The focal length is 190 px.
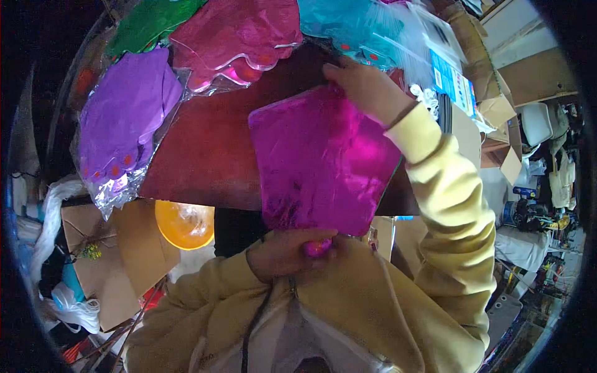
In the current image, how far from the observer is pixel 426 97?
11.80 inches

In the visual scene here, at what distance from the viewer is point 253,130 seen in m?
0.256

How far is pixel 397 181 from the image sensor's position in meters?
0.293

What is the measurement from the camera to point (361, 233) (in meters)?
0.278

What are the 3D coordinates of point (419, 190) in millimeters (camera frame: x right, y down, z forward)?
(152, 8, 209)

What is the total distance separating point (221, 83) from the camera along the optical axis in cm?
24.4

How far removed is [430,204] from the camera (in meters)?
0.190

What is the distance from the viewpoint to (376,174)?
0.941 feet

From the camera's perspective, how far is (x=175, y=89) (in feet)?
0.735

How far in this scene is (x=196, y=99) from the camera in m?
0.245
